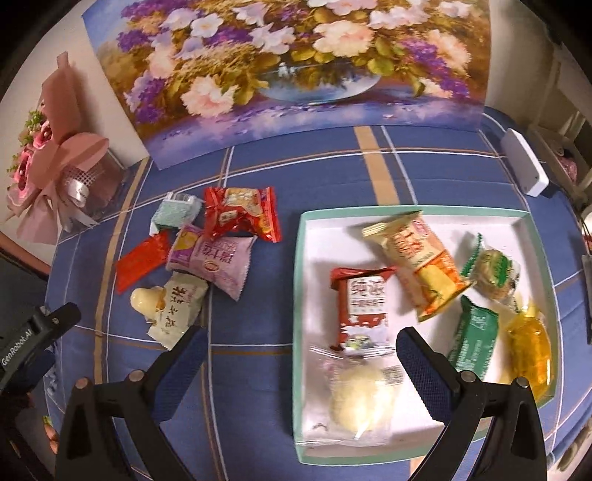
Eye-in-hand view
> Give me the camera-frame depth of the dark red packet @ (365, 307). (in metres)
Estimated at 0.178 m.
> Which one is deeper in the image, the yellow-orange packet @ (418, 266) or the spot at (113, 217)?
The spot at (113, 217) is more distant.
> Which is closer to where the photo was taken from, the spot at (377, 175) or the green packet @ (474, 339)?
The closer one is the green packet @ (474, 339).
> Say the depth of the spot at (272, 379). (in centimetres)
It's 19.4 cm away.
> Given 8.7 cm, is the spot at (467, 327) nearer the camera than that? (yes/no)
No
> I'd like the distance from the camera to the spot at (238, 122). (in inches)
11.5 in or so.
